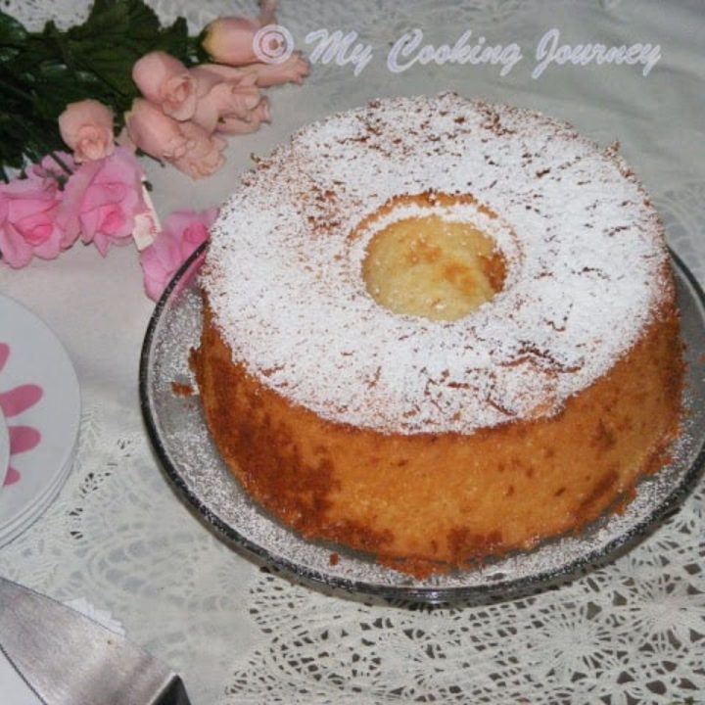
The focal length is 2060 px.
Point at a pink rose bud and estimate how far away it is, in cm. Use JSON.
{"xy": [173, 248], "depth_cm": 115.7}
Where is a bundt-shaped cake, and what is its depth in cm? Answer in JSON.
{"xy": [438, 333], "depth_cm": 96.8}
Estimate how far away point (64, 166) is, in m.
1.188
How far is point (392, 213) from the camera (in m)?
1.037
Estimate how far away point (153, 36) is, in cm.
123.0
